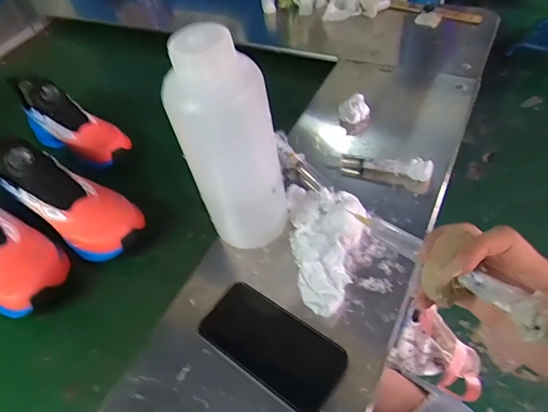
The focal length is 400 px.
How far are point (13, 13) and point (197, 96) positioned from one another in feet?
6.510

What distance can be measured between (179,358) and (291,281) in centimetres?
14.3

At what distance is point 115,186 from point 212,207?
240 mm

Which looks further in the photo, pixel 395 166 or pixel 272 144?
pixel 395 166

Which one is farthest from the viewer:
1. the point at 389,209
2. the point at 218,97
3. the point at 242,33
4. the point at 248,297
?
the point at 242,33

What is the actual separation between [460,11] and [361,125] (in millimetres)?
390

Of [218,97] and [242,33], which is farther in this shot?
[242,33]

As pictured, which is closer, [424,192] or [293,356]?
[293,356]

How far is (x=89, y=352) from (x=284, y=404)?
0.247 m

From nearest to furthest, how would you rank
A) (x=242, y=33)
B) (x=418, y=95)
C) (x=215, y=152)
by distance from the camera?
(x=215, y=152)
(x=418, y=95)
(x=242, y=33)

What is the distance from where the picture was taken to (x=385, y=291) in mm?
442

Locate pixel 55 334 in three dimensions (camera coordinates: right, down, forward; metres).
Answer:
(-0.266, 0.156, 0.492)

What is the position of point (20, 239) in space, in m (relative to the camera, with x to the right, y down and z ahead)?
(-0.327, 0.043, 0.521)

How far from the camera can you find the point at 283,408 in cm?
37.3

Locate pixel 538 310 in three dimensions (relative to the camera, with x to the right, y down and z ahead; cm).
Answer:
(15.2, 6.0, 23.3)

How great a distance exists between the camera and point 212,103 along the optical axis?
13.77 inches

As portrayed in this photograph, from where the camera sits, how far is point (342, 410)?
0.370m

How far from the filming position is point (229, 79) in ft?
1.102

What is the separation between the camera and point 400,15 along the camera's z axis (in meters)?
0.827

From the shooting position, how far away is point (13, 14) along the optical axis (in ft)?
5.946

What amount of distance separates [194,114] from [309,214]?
0.195 meters

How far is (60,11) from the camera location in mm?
1265

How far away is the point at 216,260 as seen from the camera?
0.504 metres
